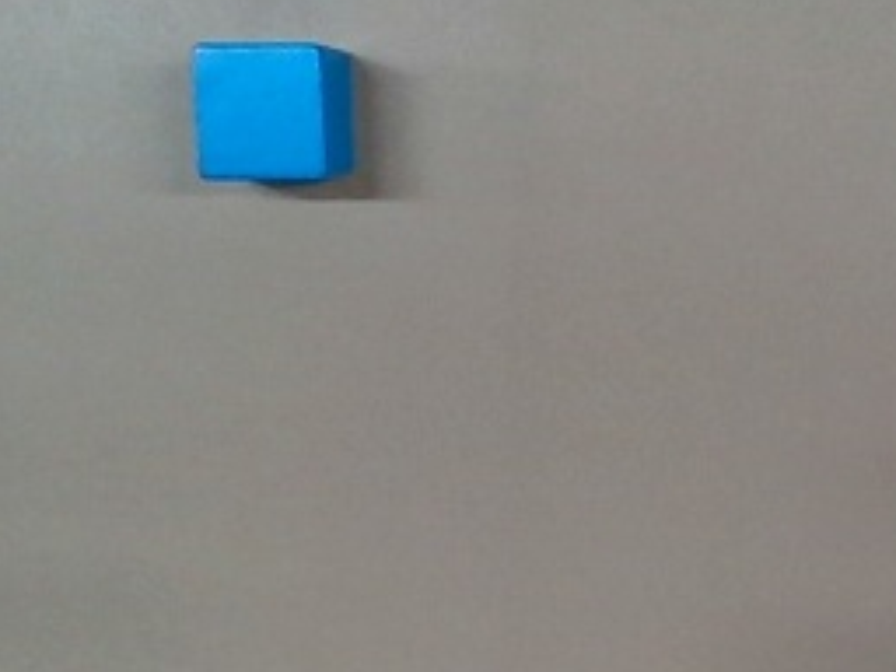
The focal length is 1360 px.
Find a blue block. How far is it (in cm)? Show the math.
Pixel: (274, 103)
Endpoints: (273, 43), (273, 180)
Size in the image = 180 - 43 = 137 px
Physical size ≈ 4.9 cm
Depth = focal length * physical size / size in the image = 1360 * 4.9 / 137 = 48.6 cm
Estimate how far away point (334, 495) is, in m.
0.581
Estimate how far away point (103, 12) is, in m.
0.540
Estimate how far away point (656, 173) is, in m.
0.549
